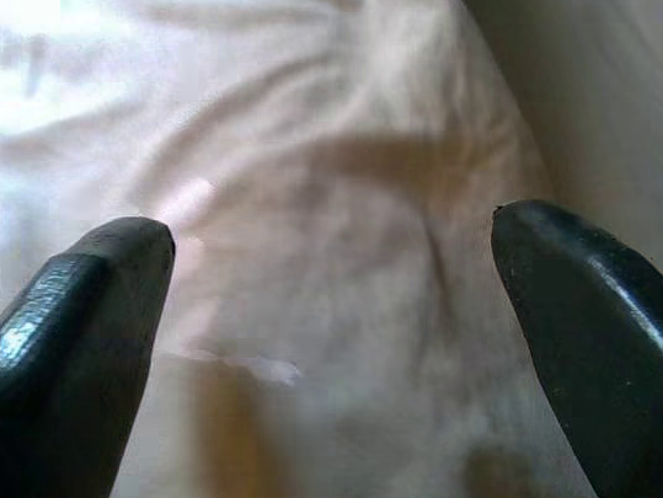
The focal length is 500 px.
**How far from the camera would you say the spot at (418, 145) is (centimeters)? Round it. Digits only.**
15

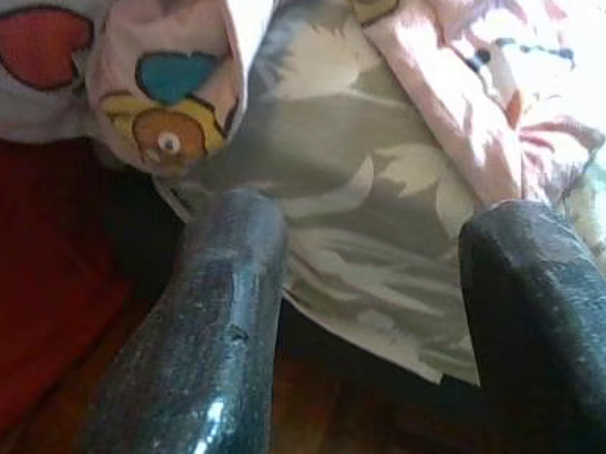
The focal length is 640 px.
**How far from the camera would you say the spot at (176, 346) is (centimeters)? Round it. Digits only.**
6

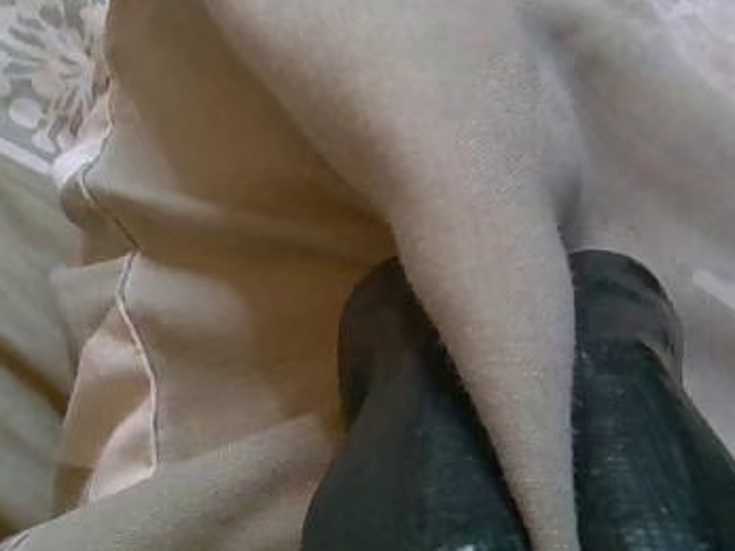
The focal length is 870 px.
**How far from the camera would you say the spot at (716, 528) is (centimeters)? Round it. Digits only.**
6

